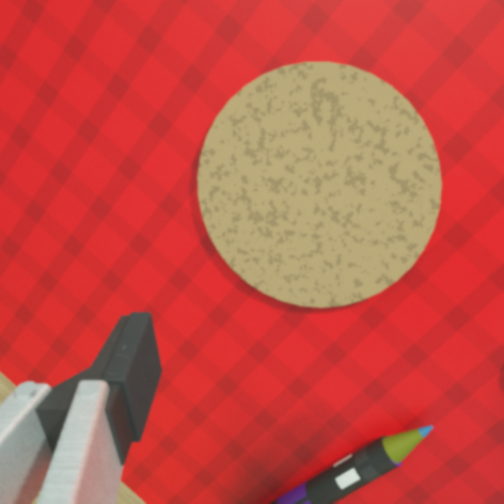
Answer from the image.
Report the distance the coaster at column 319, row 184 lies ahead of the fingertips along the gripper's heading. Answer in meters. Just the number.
0.072
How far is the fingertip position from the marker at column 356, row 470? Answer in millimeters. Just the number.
98
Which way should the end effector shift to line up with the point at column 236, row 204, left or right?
left
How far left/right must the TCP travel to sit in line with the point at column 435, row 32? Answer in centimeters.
right by 3.7
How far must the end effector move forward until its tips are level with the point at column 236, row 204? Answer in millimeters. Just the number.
76
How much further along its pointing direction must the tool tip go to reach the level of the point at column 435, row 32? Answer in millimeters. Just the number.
85
